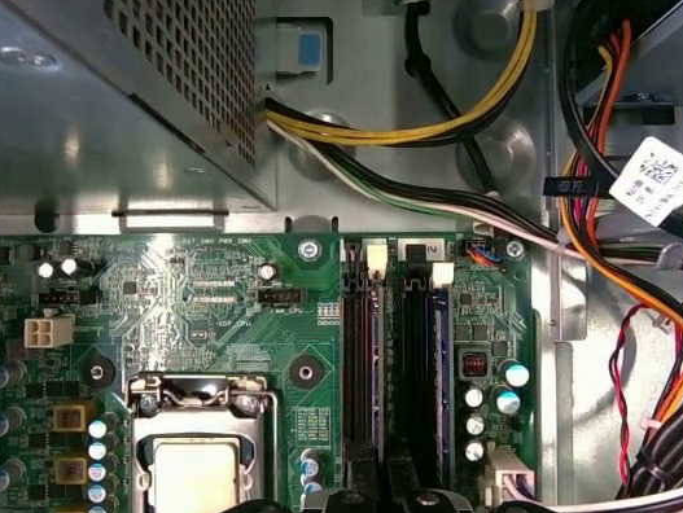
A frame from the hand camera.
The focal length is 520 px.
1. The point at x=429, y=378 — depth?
approx. 16.7 cm
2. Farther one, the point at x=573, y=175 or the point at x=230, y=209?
the point at x=230, y=209
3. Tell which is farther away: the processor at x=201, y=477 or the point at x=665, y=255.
the processor at x=201, y=477
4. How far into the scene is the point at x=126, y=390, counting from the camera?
approx. 18.1 cm
